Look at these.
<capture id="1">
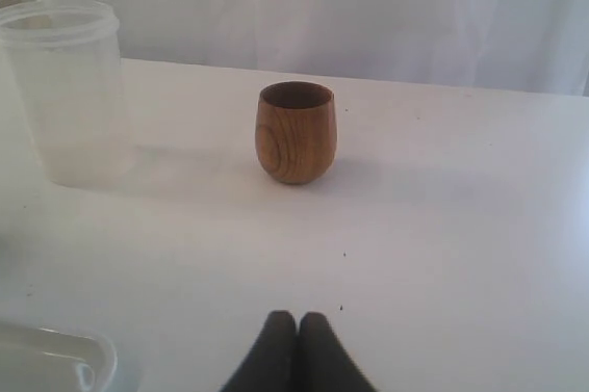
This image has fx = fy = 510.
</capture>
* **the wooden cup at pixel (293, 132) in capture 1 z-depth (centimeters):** 47.3
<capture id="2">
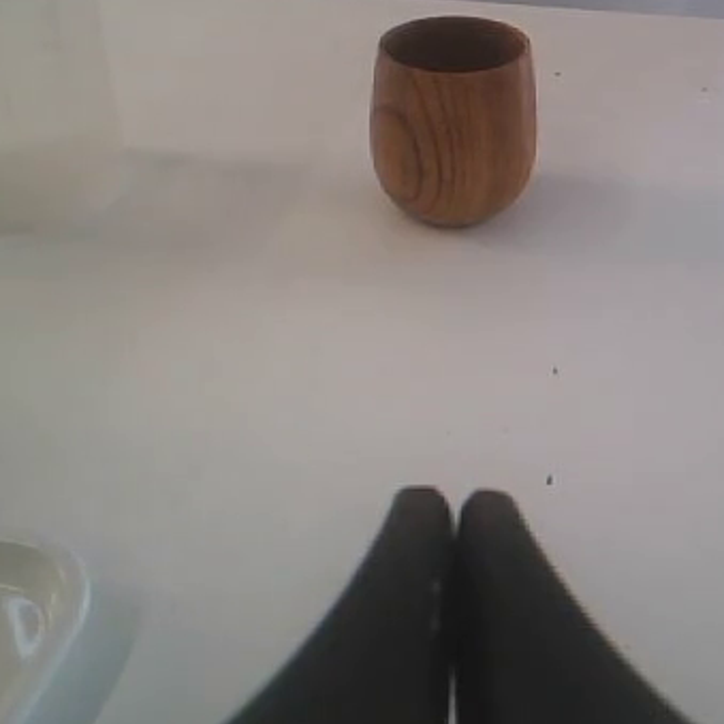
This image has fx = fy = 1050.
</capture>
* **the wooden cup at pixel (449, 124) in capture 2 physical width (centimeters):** 7.8
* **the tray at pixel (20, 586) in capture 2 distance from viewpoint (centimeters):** 33.1
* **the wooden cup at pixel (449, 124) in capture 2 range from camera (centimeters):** 47.8
